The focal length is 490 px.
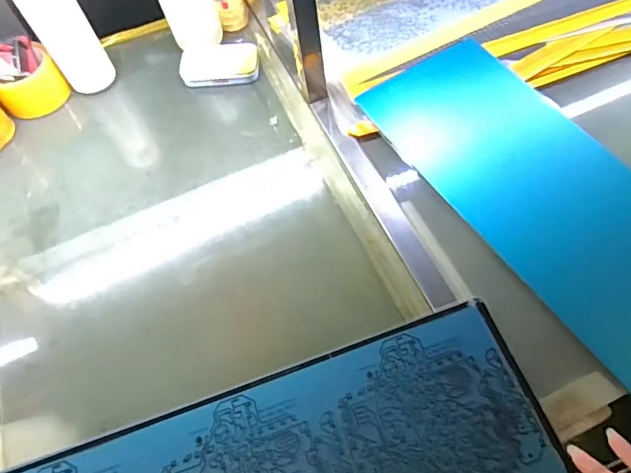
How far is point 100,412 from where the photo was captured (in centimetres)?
50.6

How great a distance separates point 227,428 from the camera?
0.473 metres

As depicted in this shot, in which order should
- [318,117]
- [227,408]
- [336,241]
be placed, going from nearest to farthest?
[227,408] < [336,241] < [318,117]

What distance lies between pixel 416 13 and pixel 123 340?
618mm

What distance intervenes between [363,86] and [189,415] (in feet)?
1.544

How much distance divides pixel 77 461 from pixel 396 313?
338mm

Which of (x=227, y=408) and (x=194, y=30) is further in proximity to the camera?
(x=194, y=30)

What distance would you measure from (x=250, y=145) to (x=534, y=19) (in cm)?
46.4

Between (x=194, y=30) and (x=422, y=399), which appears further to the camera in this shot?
(x=194, y=30)

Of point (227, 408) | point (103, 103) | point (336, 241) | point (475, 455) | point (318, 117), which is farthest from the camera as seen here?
point (103, 103)

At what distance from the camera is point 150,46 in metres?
0.784

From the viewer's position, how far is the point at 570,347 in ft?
1.577

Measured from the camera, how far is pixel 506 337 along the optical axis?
49.3cm

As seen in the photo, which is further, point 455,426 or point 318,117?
point 318,117

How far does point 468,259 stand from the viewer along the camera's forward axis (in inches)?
21.28

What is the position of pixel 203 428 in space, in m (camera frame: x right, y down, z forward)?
(-0.106, 0.184, 0.477)

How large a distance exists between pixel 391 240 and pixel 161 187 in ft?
0.995

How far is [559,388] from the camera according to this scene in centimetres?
46.9

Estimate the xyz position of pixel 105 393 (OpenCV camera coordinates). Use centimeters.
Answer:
(-21.5, 16.1, 51.5)

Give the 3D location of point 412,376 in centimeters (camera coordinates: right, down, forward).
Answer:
(9.6, 13.8, 47.9)

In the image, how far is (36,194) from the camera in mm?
772

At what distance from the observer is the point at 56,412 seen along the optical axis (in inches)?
20.06

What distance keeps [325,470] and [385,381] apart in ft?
0.323
